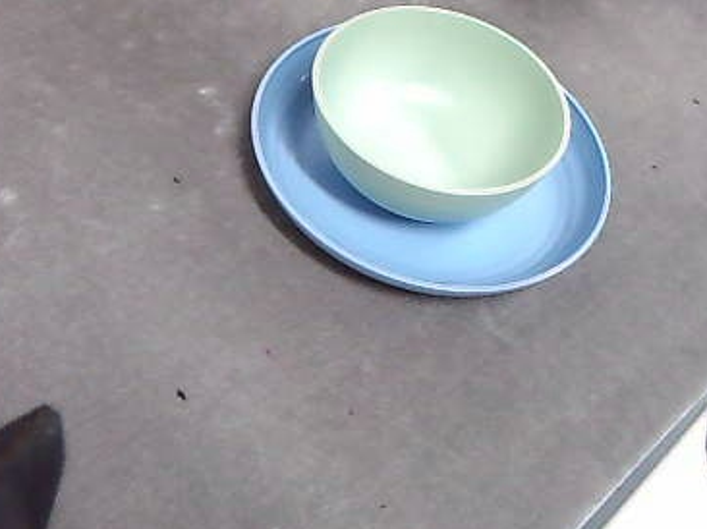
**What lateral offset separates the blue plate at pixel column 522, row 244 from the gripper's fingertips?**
Roughly 6.9 cm right for the blue plate at pixel column 522, row 244.

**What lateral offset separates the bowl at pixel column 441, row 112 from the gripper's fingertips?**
Roughly 3.0 cm right for the bowl at pixel column 441, row 112.

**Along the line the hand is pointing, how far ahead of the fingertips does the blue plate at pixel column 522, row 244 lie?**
Approximately 32.5 cm.

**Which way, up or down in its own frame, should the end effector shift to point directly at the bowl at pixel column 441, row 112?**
In gripper coordinates, the vertical direction toward the bowl at pixel column 441, row 112 is down.

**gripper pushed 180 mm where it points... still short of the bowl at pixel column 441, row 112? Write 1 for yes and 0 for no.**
1

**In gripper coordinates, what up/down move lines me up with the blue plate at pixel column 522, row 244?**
The TCP, moving up or down in the gripper frame to center on the blue plate at pixel column 522, row 244, needs to go 10.6 cm down.

